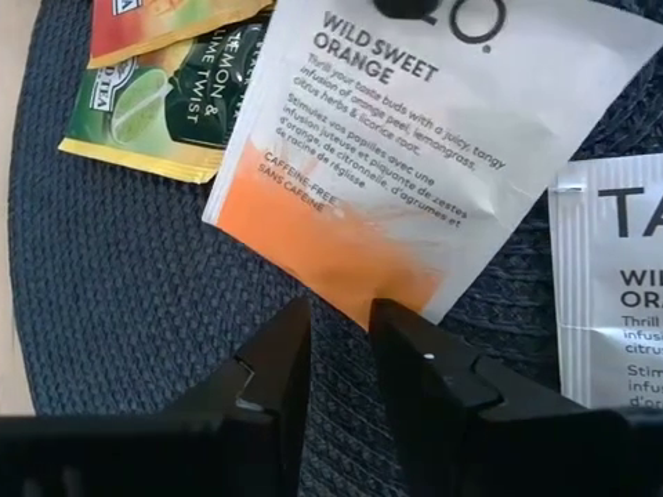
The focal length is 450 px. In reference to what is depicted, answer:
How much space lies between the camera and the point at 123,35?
0.472 ft

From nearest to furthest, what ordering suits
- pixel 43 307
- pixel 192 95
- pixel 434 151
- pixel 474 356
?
pixel 474 356 → pixel 434 151 → pixel 192 95 → pixel 43 307

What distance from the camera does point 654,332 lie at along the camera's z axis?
84 mm

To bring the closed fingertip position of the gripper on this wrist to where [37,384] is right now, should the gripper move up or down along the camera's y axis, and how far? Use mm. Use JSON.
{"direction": "down", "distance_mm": 30}

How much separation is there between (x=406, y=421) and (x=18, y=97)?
7.41 inches

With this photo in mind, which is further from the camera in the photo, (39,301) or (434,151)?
(39,301)

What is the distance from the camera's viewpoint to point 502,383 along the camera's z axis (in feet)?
0.22

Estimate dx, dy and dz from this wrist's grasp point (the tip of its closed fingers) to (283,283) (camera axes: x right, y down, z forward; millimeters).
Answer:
(-17, -9, 7)

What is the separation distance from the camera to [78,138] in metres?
0.15

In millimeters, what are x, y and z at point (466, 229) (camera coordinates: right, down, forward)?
(28, -4, 96)

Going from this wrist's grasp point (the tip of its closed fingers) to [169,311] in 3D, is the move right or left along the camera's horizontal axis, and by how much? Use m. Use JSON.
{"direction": "left", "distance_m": 0.053}

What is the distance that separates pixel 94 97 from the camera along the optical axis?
150 mm

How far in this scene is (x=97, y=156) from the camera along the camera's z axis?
0.15 meters

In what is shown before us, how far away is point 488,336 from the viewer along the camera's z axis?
95 mm

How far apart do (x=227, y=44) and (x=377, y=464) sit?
4.64 inches

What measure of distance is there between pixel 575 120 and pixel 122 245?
0.425 ft

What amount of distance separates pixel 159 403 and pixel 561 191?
0.12 metres

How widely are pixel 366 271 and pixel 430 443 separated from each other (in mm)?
41

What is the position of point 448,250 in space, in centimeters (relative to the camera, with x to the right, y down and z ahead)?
(2.5, 0.0, 9.8)

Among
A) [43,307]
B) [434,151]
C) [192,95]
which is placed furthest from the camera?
[43,307]

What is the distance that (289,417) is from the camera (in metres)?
0.07

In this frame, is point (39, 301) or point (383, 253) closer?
point (383, 253)

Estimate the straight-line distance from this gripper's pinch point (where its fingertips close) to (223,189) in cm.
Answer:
4.8

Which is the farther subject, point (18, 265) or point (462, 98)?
point (18, 265)

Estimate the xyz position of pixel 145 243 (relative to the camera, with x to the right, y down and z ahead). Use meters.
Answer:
(-0.059, -0.002, 0.139)

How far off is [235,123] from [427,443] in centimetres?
9.2

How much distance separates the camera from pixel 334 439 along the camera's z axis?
0.11 m
